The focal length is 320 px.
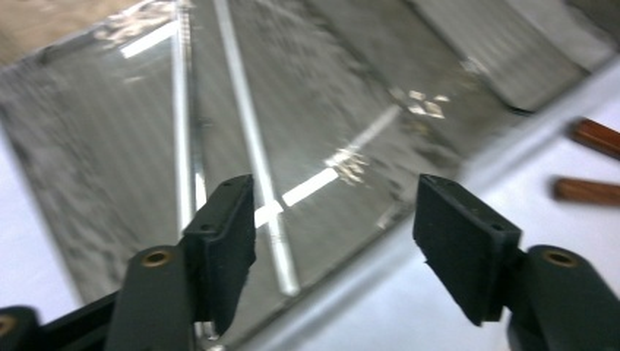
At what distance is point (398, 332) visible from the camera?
0.593 ft

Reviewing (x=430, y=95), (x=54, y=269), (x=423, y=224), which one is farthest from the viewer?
(x=430, y=95)

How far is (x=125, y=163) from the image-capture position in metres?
0.209

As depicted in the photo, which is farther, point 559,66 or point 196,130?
point 559,66

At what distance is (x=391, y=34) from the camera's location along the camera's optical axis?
0.254m

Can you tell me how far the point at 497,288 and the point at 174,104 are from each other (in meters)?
0.222

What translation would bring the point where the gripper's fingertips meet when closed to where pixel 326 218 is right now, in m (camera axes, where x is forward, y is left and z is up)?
(0.088, -0.001, -0.020)

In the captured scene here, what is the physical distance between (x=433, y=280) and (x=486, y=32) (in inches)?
8.05

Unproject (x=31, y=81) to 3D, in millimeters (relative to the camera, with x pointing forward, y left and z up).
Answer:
(197, 174, 59)

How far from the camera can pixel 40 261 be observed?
18.7 cm

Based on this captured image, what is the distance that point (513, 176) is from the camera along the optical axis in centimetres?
21.6

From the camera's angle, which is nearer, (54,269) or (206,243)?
(206,243)

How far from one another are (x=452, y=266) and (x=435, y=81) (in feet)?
0.633

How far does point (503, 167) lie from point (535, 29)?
0.133 meters

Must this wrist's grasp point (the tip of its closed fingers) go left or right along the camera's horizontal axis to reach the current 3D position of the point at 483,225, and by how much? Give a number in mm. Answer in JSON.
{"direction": "right", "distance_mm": 29}

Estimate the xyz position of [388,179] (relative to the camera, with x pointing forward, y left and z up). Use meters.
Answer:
(0.212, -0.052, -0.002)

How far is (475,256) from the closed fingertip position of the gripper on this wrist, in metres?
0.051

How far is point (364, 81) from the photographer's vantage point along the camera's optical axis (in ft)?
0.782

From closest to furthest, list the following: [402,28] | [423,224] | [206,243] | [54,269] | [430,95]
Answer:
[206,243], [423,224], [54,269], [430,95], [402,28]

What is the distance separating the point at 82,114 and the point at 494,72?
1.007 ft

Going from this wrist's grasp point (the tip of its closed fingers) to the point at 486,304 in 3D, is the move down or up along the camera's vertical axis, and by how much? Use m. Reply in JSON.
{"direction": "down", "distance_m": 0.022}

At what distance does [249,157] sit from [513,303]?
17.4 centimetres

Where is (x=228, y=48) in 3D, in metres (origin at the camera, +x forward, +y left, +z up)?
(0.243, 0.062, 0.098)

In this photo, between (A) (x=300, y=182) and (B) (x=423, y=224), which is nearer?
(B) (x=423, y=224)

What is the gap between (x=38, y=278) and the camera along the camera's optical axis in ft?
0.602

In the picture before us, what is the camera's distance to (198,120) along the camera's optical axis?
0.727 ft

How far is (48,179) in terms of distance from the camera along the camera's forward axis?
0.142m
